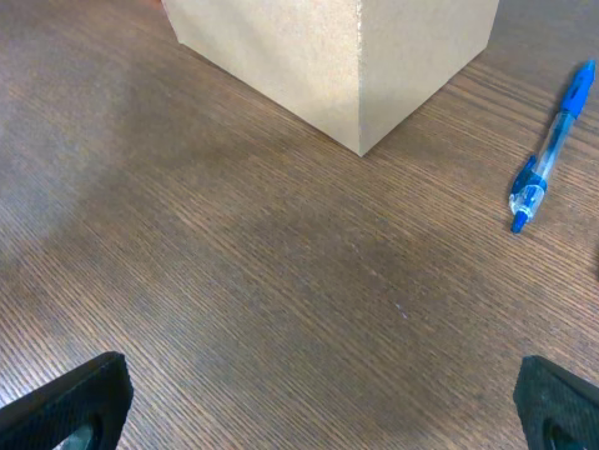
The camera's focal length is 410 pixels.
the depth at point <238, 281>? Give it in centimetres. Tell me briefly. 21.3 centimeters, roughly.
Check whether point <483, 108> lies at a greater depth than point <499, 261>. yes
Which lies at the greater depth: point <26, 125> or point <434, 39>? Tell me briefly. point <26, 125>
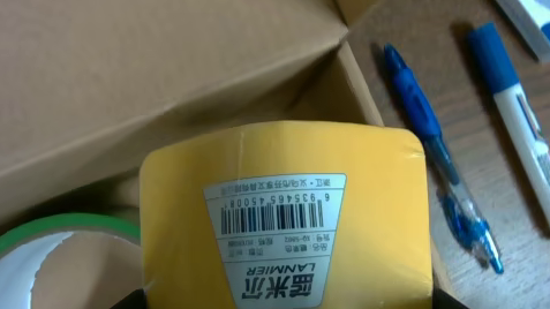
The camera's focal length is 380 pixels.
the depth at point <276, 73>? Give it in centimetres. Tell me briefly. 10.3 centimeters, roughly.
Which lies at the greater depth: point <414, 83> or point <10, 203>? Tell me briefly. point <414, 83>
